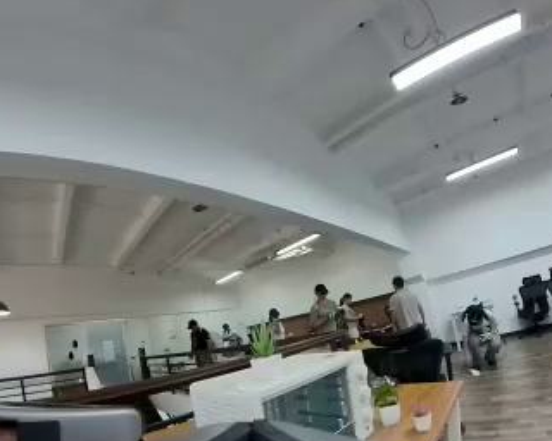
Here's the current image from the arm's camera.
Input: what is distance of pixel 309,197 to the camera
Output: Roughly 295 cm
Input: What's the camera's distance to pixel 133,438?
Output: Roughly 9 cm
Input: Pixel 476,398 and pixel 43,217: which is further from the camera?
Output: Pixel 43,217
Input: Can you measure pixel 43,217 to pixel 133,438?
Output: Roughly 527 cm
